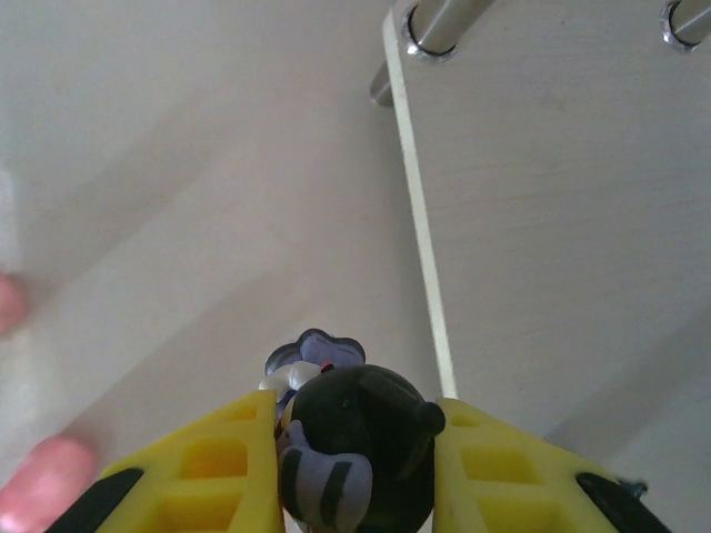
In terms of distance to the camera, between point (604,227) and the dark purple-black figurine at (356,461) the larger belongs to point (604,227).
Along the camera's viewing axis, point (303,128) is 0.26 m out.
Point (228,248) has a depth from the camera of 0.25 m.
